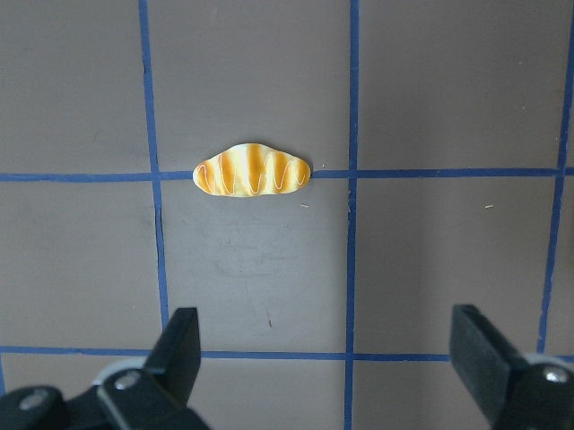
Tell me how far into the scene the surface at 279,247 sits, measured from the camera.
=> around 20.7 inches
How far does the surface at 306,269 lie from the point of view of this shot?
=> around 20.8 inches
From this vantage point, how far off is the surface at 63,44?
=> around 19.3 inches
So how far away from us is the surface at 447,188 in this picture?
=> around 19.7 inches
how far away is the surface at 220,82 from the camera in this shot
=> around 19.3 inches
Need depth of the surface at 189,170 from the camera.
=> around 20.2 inches
